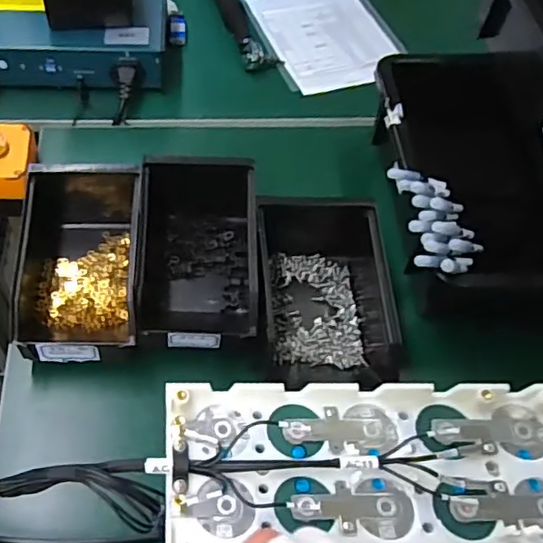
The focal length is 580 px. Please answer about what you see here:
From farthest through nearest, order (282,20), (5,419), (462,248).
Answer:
(282,20) → (462,248) → (5,419)

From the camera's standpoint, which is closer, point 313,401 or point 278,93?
point 313,401

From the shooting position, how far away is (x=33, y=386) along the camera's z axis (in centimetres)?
46.0

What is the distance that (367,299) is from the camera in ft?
1.829

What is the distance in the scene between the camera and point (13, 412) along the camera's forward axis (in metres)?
0.443

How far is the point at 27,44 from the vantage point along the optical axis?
640 mm

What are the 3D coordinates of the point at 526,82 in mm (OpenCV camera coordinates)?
(210, -159, 567)

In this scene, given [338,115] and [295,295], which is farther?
[338,115]

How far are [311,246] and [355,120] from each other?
0.186 m

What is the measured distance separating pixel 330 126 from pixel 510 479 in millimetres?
454

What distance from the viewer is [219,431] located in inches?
12.80

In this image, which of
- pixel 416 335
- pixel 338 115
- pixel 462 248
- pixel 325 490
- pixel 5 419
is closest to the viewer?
pixel 325 490

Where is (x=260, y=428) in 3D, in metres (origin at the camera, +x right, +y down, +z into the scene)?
(-0.008, 0.090, 0.328)

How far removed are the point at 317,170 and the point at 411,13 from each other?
42.9cm

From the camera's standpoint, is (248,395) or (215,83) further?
(215,83)

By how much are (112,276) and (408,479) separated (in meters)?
0.328

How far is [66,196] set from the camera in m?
0.572

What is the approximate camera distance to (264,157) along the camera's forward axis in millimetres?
669

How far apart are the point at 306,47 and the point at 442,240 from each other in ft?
1.290

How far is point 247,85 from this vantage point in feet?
2.381

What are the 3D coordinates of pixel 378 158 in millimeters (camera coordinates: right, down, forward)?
(106, -117, 664)

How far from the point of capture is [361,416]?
0.345 metres

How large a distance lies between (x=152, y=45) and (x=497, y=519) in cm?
56.6
